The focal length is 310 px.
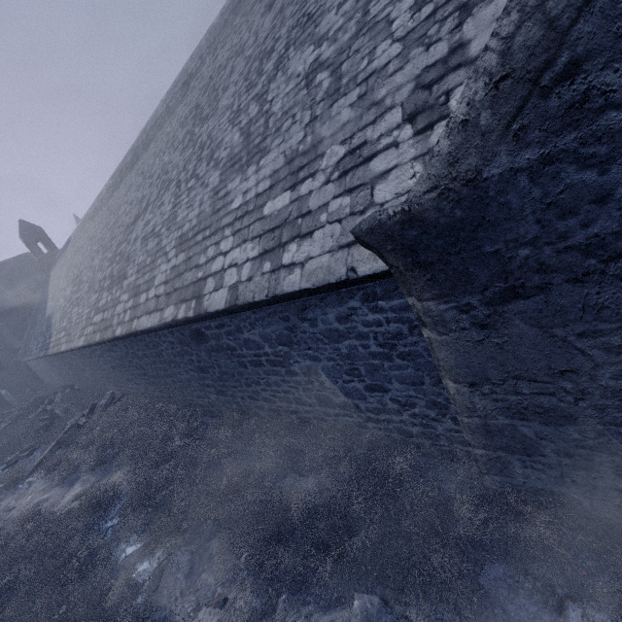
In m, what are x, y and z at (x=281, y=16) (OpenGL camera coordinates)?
(-0.54, 5.33, -5.62)

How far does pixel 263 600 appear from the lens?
3.53 meters

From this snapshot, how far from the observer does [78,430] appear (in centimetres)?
1134

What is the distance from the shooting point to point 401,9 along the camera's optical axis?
3.34 metres

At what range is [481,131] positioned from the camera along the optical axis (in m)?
1.67

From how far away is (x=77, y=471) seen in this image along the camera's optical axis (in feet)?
29.2

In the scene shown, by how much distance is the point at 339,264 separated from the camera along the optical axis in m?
3.04

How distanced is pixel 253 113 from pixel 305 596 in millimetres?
6727

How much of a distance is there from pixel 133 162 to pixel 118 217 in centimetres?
296

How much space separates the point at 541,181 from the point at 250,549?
15.7ft

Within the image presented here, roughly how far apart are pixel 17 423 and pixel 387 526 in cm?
2224

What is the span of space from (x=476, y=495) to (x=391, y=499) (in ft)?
3.22

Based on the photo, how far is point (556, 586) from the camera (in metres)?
2.53

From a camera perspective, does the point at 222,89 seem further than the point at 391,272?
Yes

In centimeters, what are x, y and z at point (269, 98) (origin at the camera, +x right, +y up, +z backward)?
(-67, 346, -506)

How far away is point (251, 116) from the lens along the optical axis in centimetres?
540

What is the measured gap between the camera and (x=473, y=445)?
296 centimetres

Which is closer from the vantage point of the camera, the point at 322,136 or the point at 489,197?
the point at 489,197

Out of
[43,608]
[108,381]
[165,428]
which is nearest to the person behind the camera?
[43,608]

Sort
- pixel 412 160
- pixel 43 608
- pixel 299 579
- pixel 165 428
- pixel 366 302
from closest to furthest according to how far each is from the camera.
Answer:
pixel 412 160, pixel 366 302, pixel 299 579, pixel 43 608, pixel 165 428

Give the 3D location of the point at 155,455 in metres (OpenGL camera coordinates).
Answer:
(-3.63, -3.36, -7.24)

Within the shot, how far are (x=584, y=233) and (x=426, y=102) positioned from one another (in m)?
1.90

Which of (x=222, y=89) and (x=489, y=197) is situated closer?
(x=489, y=197)
